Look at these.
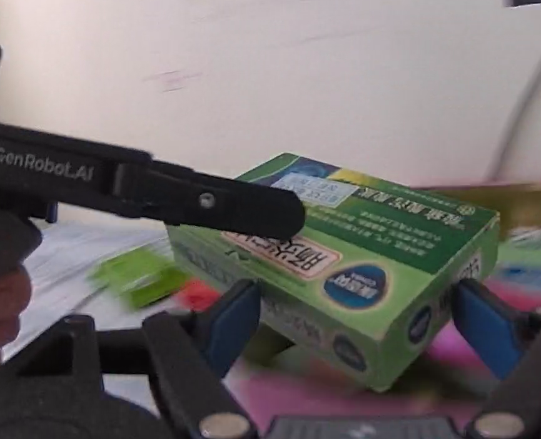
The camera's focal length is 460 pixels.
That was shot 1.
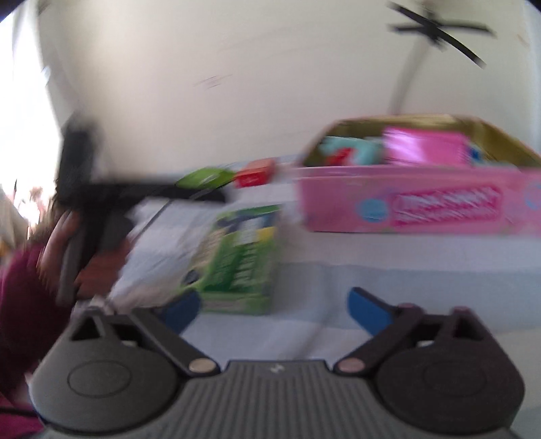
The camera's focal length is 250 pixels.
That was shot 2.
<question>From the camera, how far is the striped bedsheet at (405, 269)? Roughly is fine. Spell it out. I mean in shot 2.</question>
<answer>eighteen centimetres</answer>
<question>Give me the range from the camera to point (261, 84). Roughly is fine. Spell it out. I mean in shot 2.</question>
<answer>forty-seven centimetres</answer>
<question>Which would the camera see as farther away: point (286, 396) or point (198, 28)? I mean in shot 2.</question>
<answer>point (198, 28)</answer>
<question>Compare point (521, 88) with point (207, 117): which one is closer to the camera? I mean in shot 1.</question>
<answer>point (521, 88)</answer>
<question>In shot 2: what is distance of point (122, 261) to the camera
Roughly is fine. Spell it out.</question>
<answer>twenty centimetres</answer>
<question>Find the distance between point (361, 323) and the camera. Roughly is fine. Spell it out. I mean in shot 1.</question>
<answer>twelve centimetres</answer>
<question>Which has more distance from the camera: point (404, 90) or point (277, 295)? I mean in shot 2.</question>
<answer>point (404, 90)</answer>
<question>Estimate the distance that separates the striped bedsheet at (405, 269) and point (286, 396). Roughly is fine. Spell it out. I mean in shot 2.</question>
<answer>sixteen centimetres</answer>
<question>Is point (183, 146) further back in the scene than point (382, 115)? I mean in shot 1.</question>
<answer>yes</answer>
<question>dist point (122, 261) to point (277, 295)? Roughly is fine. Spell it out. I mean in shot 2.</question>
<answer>fifteen centimetres</answer>
